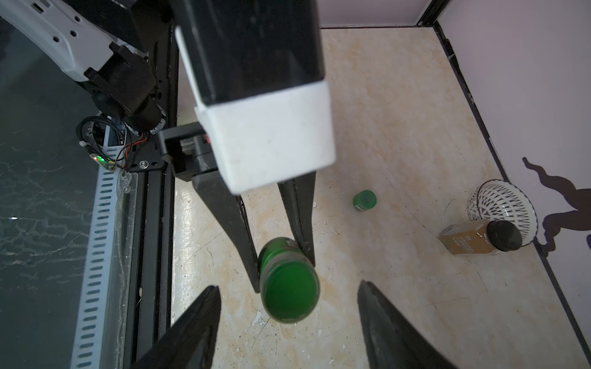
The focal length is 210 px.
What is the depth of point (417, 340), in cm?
6.3
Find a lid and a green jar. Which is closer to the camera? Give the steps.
Lid: pixel (503, 233), depth ≈ 31.3 cm
Green jar: pixel (290, 282), depth ≈ 11.6 cm
Depths: 11.6 < 31.3
Closer to the camera: green jar
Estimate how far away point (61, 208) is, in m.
0.360
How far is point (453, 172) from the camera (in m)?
0.460
